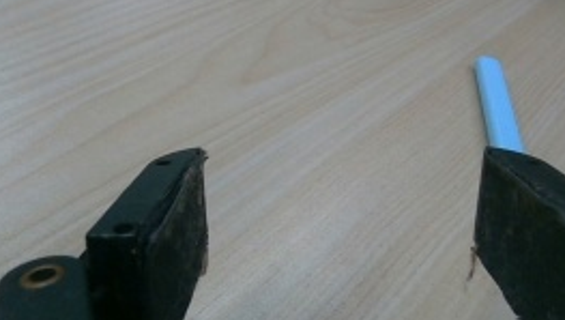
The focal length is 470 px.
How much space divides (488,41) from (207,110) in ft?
0.533

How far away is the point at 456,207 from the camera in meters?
0.166

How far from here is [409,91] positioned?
0.209 m

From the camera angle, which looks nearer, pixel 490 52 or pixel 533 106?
pixel 533 106

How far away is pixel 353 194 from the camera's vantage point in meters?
0.165

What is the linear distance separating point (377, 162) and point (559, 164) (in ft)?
0.262

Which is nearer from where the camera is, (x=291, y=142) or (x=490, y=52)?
(x=291, y=142)

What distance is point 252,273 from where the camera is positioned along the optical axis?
0.140 m

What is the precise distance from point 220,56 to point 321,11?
0.230 ft

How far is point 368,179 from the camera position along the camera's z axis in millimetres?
170

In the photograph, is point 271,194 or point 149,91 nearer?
point 271,194

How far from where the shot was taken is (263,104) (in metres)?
0.192

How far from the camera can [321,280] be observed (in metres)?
0.141

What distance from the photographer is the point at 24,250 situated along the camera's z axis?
13.8 cm

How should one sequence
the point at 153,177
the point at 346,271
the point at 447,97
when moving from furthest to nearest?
the point at 447,97
the point at 346,271
the point at 153,177

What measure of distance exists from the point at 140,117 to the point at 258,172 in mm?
52

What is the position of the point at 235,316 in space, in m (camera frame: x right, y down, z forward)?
(-0.013, 0.043, 0.131)

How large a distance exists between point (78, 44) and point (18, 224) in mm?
95

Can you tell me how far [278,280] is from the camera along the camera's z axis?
14.0 cm

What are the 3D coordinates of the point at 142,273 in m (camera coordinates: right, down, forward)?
(-0.019, 0.016, 0.067)

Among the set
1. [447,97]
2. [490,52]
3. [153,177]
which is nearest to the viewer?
[153,177]

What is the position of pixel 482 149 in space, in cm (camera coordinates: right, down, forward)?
(8.3, -0.4, 18.9)
